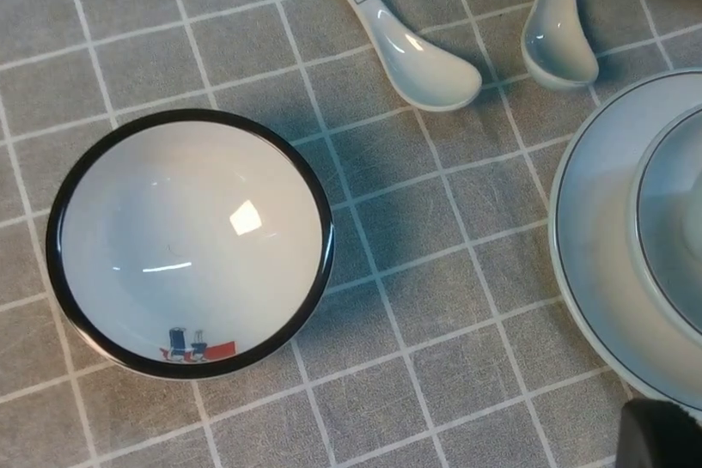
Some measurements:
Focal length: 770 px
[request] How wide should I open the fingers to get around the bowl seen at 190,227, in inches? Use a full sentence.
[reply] To grasp the bowl seen at 190,227, the gripper must open about 4.5 inches.
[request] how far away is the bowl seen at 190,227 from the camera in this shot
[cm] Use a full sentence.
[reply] The camera is separated from the bowl seen at 190,227 by 34.7 centimetres.
